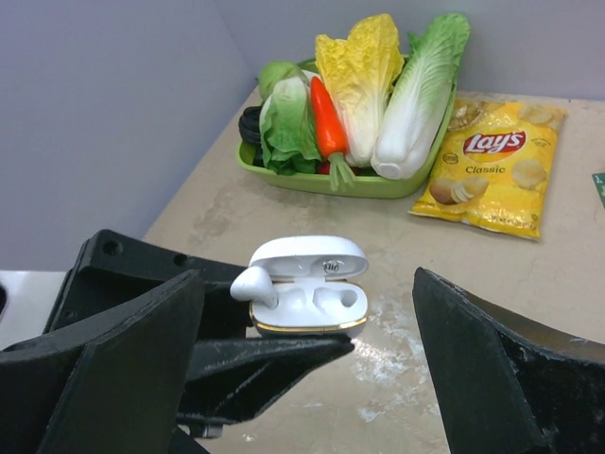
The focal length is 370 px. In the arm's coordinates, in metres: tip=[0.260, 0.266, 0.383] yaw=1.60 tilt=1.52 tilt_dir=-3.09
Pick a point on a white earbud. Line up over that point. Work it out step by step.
White earbud: pixel (252, 286)
Where the gripper would land: (322, 298)
Error right in the image ≈ -0.024 m
Error up in the image ≈ 0.001 m
Image right, in the arm's axes = (cos(yaw), sin(yaw)) = (cos(1.60), sin(1.60)) = (-0.029, 1.000)
Image up, in the arm's axes = (-sin(yaw), cos(yaw)) = (-1.000, -0.029)
Move = error right × image right + error up × image up = -0.024 × (-0.029, 1.000) + 0.001 × (-1.000, -0.029) = (0.000, -0.024) m
New position = tip + move = (0.260, 0.266) + (0.000, -0.024) = (0.260, 0.242) m
Length of the move = √(0.000² + (-0.024)²) = 0.024 m
Lined up already (within 0.02 m)? 0.024 ≥ 0.02, so no
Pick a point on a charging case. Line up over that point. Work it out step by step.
Charging case: pixel (309, 269)
Where the gripper would land: (322, 298)
Error right in the image ≈ -0.004 m
Error up in the image ≈ 0.011 m
Image right, in the arm's axes = (cos(yaw), sin(yaw)) = (cos(1.60), sin(1.60)) = (-0.029, 1.000)
Image up, in the arm's axes = (-sin(yaw), cos(yaw)) = (-1.000, -0.029)
Move = error right × image right + error up × image up = -0.004 × (-0.029, 1.000) + 0.011 × (-1.000, -0.029) = (-0.011, -0.004) m
New position = tip + move = (0.260, 0.266) + (-0.011, -0.004) = (0.249, 0.262) m
Length of the move = √((-0.011)² + (-0.004)²) = 0.012 m
Lined up already (within 0.02 m)? 0.012 < 0.02, so yes
